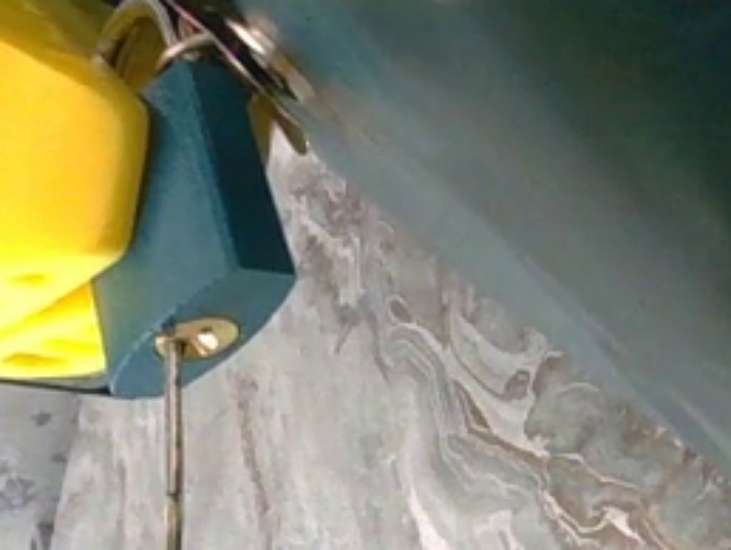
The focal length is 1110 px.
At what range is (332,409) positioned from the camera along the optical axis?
0.346 m

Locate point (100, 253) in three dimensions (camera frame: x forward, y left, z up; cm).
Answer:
(10.5, 2.6, 0.2)

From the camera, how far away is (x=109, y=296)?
4.26 inches

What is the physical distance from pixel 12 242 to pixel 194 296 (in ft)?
0.071

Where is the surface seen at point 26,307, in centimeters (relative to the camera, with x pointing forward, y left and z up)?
(11.7, 3.7, -0.4)

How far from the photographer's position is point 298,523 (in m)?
0.352

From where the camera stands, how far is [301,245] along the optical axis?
1.297 feet

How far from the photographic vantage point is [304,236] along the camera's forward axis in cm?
39.4

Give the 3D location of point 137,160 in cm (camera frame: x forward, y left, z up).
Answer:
(10.5, 2.2, 1.1)

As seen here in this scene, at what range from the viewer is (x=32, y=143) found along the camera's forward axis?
10.5 centimetres

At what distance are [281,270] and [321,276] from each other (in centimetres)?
27.5

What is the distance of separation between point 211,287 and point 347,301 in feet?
0.828

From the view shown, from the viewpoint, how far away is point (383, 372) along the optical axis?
1.040 feet

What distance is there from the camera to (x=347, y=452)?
329mm

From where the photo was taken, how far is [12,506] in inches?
31.22

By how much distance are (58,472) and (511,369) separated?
0.614 meters

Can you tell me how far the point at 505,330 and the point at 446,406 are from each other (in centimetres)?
2.9

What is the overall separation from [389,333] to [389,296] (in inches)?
0.43
